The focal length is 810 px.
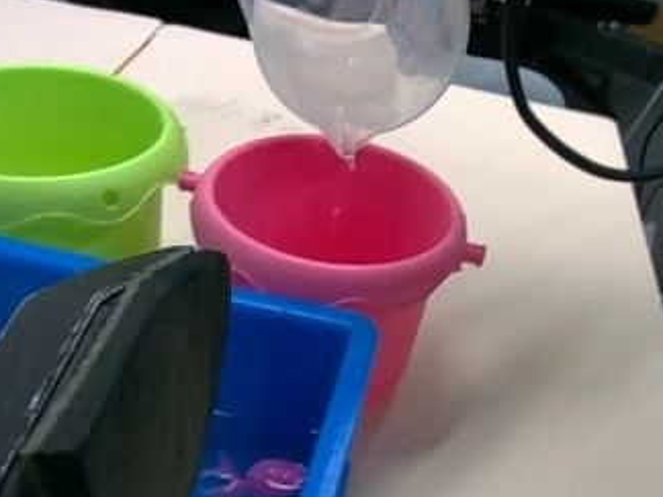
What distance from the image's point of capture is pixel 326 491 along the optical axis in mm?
184

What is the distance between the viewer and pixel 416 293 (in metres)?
0.276

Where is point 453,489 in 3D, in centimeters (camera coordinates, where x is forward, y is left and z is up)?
(30.0, -4.7, -9.3)

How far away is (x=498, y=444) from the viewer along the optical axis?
0.322 m

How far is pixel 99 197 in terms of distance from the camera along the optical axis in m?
0.301

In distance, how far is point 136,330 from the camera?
69 millimetres

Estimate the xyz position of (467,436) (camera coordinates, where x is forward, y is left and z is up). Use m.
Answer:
(0.324, -0.056, -0.078)

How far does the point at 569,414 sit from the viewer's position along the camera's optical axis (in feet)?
1.119

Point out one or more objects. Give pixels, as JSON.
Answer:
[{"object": "pink bucket", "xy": [330, 223]}]

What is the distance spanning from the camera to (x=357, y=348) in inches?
9.77

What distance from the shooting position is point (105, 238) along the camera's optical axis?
12.21 inches
